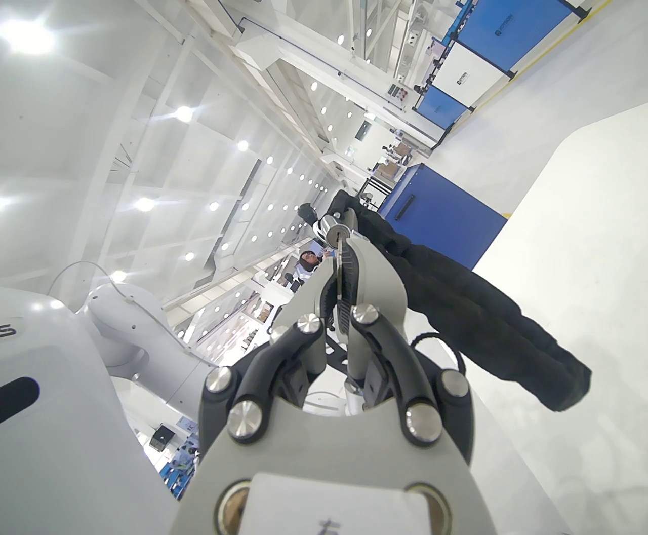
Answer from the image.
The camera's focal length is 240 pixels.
The 3D distance between the key near (339, 270) and the spot at (370, 140) comes to 6.59 m.
Weighing the key near (339, 270) against the spot at (389, 143) for camera distance, the nearer is the key near (339, 270).
In this image, the depth of the spot at (564, 214) is roughly 0.43 m.
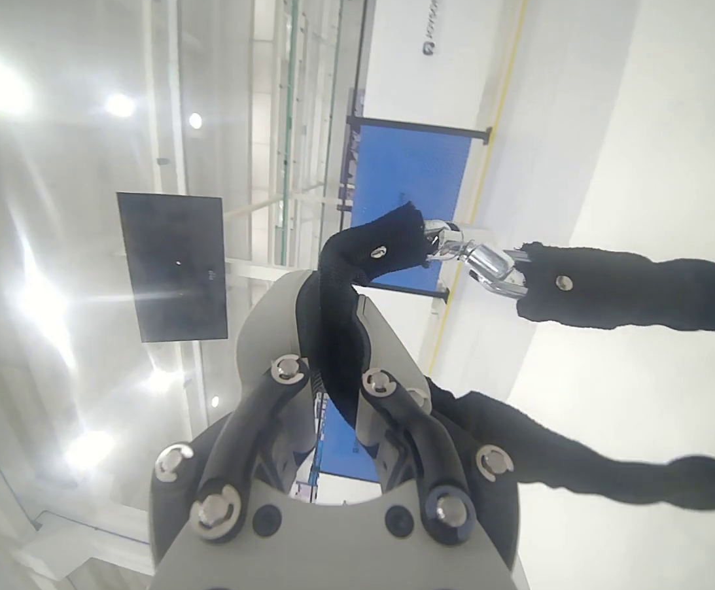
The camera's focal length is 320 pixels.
The 3D distance between the spot at (131, 417) and the spot at (633, 50) comes to 5.64 m.
Weighing the spot at (633, 50) against the spot at (115, 294) for camera distance, the nearer is the spot at (633, 50).
In this image, the depth of the spot at (131, 417) is roughly 4.18 m.
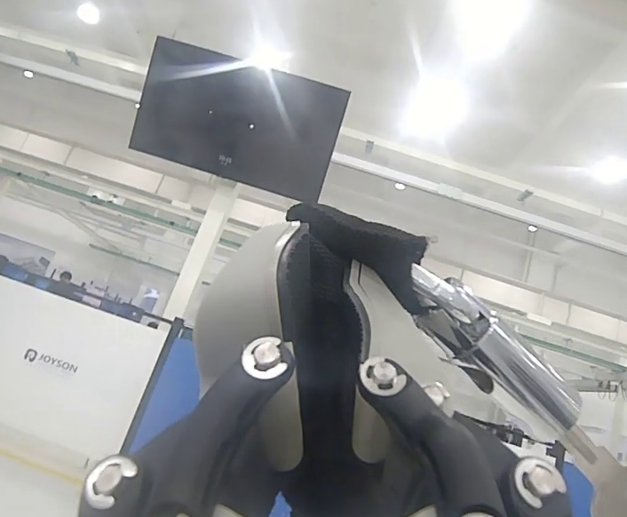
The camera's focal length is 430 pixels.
The 3D distance between the spot at (616, 364) and the spot at (308, 80) comes to 5.48 m.
Weighing the spot at (32, 499) against the spot at (189, 450) for camera distance, the nearer is the spot at (189, 450).
In this image, the depth of the spot at (308, 80) is roughly 3.57 m.
